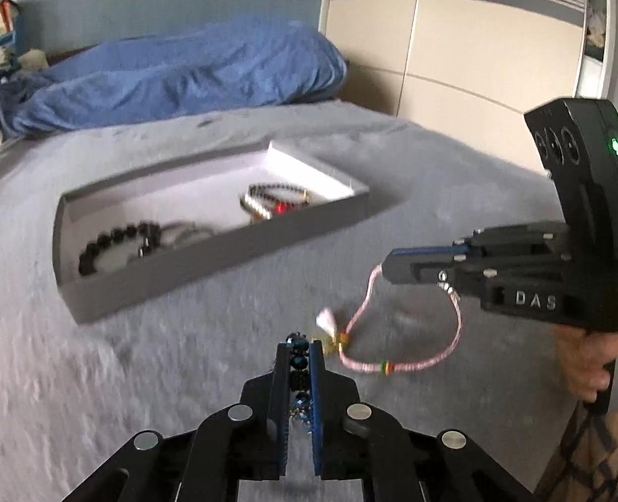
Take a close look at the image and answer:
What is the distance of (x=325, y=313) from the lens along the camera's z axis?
0.202 m

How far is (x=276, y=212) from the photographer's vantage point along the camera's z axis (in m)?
0.299

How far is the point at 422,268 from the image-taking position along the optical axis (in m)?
0.170

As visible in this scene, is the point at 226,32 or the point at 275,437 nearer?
the point at 275,437

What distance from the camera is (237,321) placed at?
195mm

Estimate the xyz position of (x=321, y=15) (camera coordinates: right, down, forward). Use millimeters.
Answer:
(102, -1704, 1720)

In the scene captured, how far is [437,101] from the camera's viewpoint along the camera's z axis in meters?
1.328

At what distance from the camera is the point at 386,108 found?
1619mm

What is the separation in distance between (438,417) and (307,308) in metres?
0.114

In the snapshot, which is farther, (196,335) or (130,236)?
(130,236)

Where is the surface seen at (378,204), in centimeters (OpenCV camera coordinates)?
(8.5, -5.7, 36.6)

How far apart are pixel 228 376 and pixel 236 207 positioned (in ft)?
0.668

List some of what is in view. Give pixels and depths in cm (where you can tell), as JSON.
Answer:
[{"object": "pink cord", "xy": [406, 365]}, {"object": "blue beads", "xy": [299, 365], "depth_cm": 11.0}, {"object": "tray", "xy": [222, 253], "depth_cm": 22.5}, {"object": "bed", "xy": [52, 397], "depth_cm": 12.0}]

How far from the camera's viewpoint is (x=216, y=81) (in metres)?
0.927

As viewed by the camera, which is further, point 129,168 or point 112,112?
point 112,112

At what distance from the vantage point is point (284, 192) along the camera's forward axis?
1.183 feet

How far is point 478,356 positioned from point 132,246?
0.986ft

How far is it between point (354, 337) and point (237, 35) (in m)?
1.272
